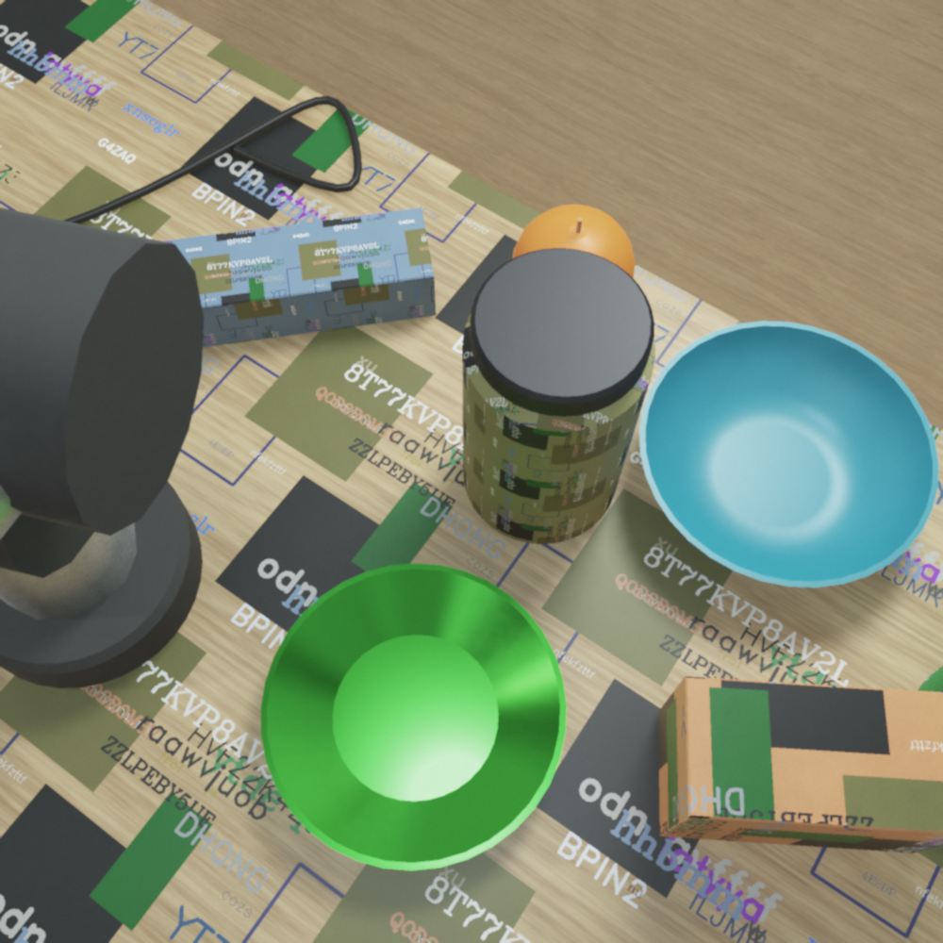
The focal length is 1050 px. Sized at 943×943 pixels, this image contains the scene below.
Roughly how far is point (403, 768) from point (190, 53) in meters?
0.494

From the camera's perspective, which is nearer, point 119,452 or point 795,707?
point 119,452

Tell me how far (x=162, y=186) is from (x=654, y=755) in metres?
0.446

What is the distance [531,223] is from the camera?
57.8cm

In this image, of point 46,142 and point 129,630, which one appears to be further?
point 46,142

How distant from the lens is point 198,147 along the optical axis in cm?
66.8

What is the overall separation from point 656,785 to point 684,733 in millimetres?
66

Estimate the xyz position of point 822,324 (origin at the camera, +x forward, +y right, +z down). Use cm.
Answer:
(140.3, 47.1, -19.6)

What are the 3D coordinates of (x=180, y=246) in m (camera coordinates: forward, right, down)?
(0.586, -0.163, -0.126)

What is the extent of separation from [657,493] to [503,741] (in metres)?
0.144

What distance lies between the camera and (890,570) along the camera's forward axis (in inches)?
21.55

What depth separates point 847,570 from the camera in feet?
1.703

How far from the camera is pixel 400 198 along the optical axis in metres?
0.651

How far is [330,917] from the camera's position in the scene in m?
0.475

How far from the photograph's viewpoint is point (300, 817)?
473 millimetres

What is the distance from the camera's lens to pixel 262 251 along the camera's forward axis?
0.585m

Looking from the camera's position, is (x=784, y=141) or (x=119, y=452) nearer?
(x=119, y=452)
